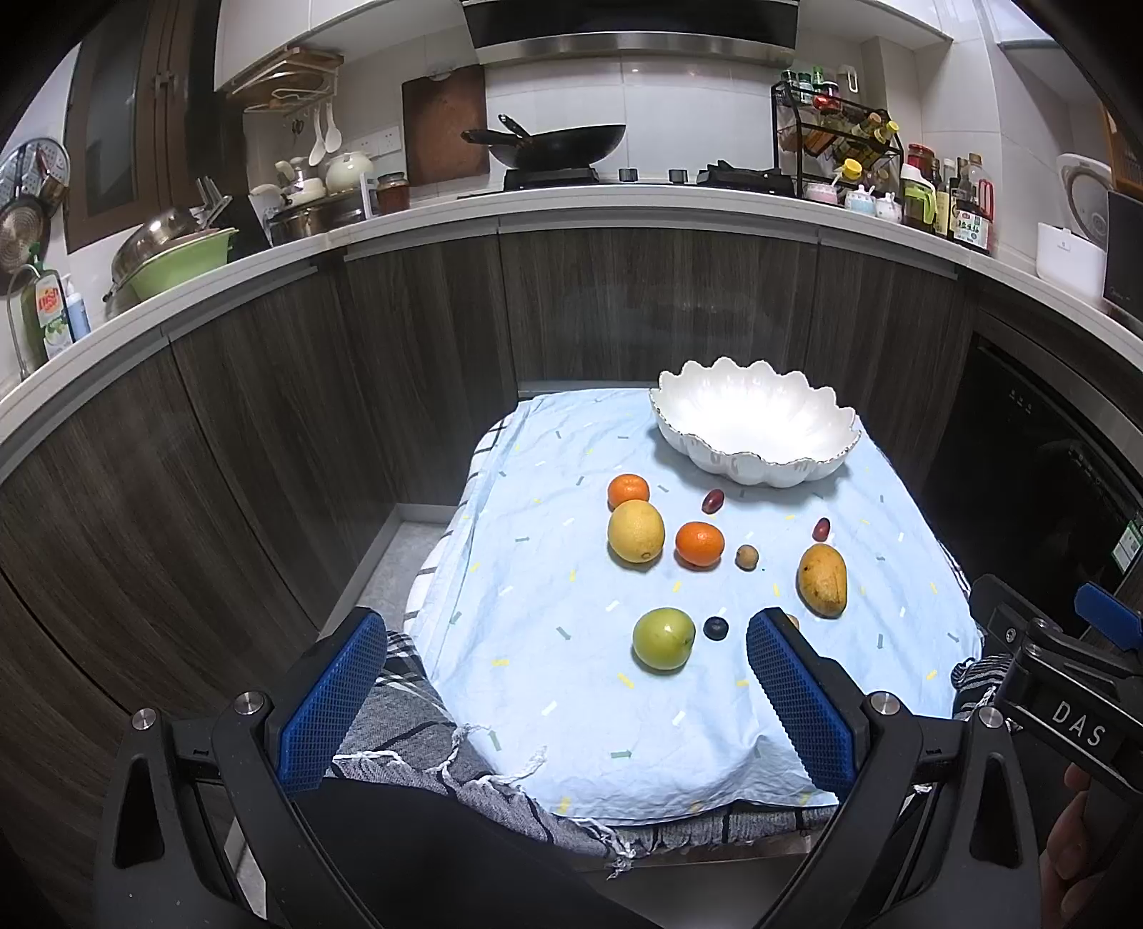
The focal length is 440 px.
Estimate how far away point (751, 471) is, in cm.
44.4
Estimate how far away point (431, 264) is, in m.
0.747
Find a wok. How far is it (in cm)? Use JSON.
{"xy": [581, 146], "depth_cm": 74.9}
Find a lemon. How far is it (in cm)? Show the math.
Position in the image: (636, 534)
Edge pixels: (636, 499), (636, 562)
Span in pixels = 562 - 499 = 63 px
Actual span ≈ 5.8 cm
Depth = focal length × actual span / span in pixels = 440 × 5.8 / 63 = 40.5 cm
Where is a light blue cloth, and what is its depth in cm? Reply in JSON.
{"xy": [521, 630], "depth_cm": 35.5}
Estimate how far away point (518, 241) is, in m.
0.706
